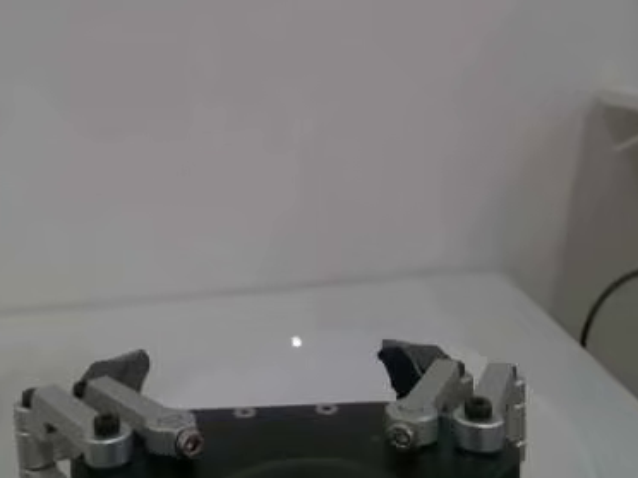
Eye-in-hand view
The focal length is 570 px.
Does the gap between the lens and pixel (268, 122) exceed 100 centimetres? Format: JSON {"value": false}
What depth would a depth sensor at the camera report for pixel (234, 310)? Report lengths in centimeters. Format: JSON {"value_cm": 67.6}
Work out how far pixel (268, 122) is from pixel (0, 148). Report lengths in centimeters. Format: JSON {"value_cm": 31.6}
